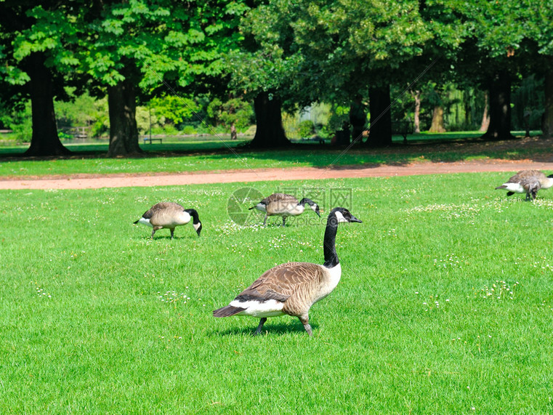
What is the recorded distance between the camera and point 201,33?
34.1 m

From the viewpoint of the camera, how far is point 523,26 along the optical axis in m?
28.1

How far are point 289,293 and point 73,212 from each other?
39.7 feet

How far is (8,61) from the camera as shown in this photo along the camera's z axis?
42128mm

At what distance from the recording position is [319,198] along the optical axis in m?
18.2

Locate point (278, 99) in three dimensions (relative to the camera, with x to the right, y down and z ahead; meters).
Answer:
(0.16, -7.77, 42.85)

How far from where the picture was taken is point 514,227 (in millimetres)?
12916

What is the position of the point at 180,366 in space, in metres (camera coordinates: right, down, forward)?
(-0.99, 1.64, 6.19)

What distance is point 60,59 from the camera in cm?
3247

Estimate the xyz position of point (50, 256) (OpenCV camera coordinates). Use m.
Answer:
(-4.21, 0.92, 11.22)

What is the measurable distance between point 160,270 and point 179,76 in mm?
25672

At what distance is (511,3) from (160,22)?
1966 centimetres

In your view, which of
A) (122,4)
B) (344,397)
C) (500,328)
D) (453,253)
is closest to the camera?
(344,397)

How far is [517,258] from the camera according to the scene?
33.6 feet

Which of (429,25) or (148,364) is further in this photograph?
(429,25)

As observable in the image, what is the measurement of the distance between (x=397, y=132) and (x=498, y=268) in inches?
2366

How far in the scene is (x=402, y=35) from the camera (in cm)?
2650

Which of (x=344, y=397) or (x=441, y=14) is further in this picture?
(x=441, y=14)

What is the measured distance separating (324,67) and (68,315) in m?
24.5

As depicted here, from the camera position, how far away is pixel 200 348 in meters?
6.66

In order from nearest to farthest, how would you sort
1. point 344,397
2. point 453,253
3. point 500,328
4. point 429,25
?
1. point 344,397
2. point 500,328
3. point 453,253
4. point 429,25

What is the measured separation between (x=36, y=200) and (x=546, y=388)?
59.4ft

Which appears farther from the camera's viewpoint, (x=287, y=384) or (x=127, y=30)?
(x=127, y=30)
